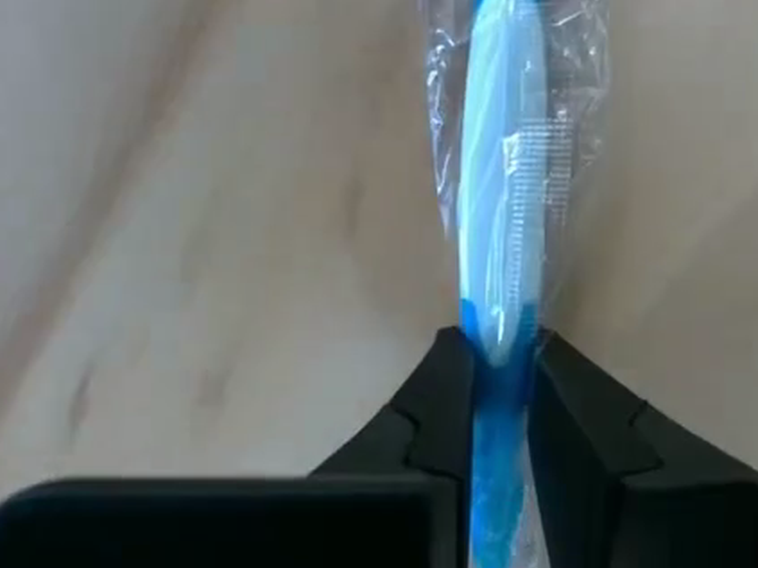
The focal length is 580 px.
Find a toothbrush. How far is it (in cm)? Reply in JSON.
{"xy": [506, 90], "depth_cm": 8.2}
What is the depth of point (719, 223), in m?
0.095
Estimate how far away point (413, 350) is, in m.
0.103
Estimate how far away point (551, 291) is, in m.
0.099
